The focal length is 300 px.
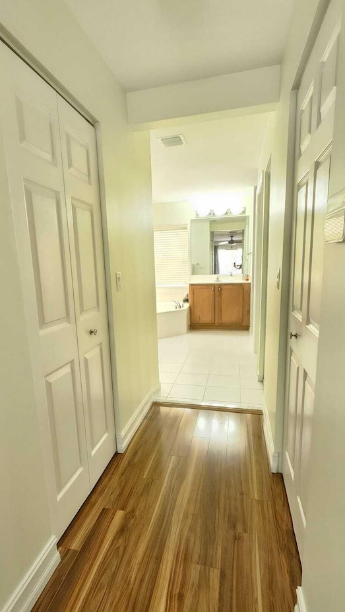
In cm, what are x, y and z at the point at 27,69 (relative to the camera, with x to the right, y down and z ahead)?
(-56, -91, 122)

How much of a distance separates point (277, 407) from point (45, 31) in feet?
6.88

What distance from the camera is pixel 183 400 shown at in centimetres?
275

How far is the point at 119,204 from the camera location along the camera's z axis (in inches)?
80.2

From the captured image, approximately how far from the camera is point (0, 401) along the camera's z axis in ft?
3.20

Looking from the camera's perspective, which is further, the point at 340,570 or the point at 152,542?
the point at 152,542

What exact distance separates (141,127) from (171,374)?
2.37 metres

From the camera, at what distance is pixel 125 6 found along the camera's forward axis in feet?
4.77

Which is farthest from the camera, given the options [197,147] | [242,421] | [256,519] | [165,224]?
[165,224]

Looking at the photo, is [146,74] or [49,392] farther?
[146,74]

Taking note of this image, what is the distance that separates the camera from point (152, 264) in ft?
9.01

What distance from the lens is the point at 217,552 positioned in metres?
1.29

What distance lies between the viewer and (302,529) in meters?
1.20

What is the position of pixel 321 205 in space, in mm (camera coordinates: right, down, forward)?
(520, -347, 1108)

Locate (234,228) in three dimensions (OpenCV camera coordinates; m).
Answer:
(1.15, -1.43, 5.83)

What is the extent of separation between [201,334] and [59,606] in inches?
176

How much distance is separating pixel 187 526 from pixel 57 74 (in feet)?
7.08

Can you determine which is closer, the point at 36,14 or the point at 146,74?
the point at 36,14

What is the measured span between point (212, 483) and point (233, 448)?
0.38 metres

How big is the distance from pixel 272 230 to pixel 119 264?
1.10 meters

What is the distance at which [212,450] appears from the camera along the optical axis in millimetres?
2025

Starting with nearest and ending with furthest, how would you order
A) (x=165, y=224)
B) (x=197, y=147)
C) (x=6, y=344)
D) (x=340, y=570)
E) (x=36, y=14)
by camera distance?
1. (x=340, y=570)
2. (x=6, y=344)
3. (x=36, y=14)
4. (x=197, y=147)
5. (x=165, y=224)

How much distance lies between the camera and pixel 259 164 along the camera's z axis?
3525 millimetres
